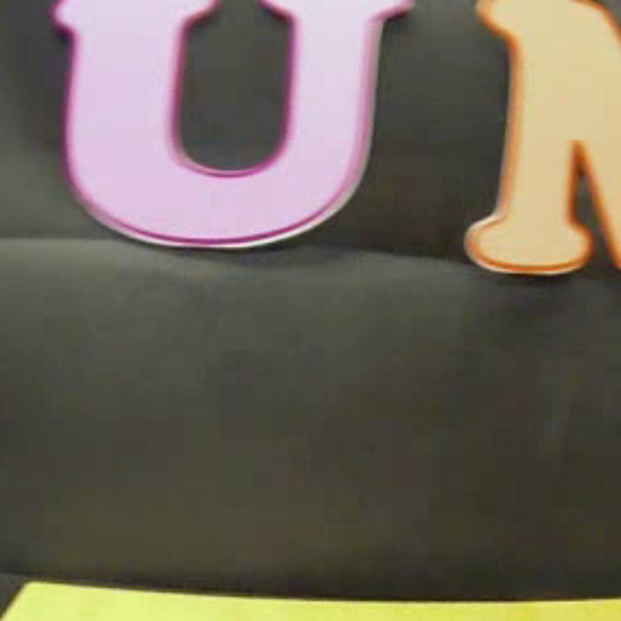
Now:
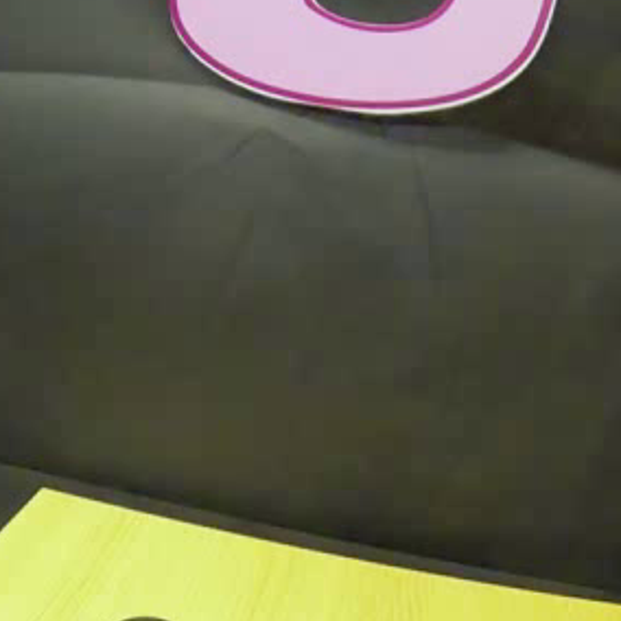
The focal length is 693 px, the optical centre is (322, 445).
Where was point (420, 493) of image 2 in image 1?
[336, 542]
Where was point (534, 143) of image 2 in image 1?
[368, 248]
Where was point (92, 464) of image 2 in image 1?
[66, 562]
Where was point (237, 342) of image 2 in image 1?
[165, 444]
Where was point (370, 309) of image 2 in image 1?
[264, 403]
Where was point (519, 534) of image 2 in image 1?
[425, 563]
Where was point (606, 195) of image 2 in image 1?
[432, 279]
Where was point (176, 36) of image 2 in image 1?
[75, 198]
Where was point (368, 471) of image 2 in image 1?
[290, 531]
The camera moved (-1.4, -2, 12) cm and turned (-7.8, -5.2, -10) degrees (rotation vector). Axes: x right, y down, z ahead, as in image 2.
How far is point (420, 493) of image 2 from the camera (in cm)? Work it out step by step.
In image 1: (336, 542)
Lens distortion: too large to triangulate
Depth by eye ≈ 51.6 cm
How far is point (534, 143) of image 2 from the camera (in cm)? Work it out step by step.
In image 1: (368, 248)
Lens distortion: too large to triangulate
Depth by eye ≈ 38.7 cm
